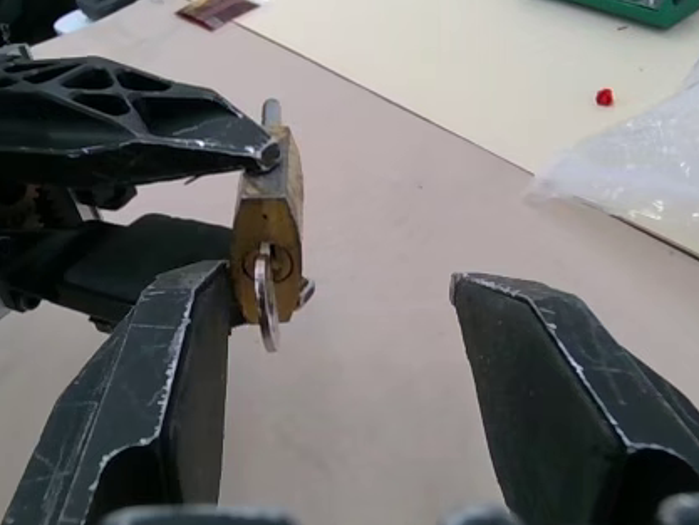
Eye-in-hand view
Could you work out the distance between the key at column 270, row 297 and the spot at pixel column 698, row 113?
Answer:
approx. 22.7 centimetres
How far into the scene is the key at column 270, row 297, counting from the camera?
Answer:
approx. 11.3 centimetres
How far away does the spot at pixel column 344, row 448 sit from the point where this was shot?
Answer:
approx. 23.4 centimetres
From where this photo was taken, how far away is the spot at pixel column 569, row 406?
Answer:
approx. 7.1 centimetres
With the spot at pixel column 513, row 468 as zero, what's the depth of the spot at pixel column 698, row 113?
Answer:
approx. 18.4 centimetres
Let me know the depth of the spot at pixel column 7, row 223.
Answer:
approx. 13.6 centimetres
Tell me how far into the scene the spot at pixel column 543, row 389 sits, measured from the camera.
Answer:
approx. 7.7 centimetres
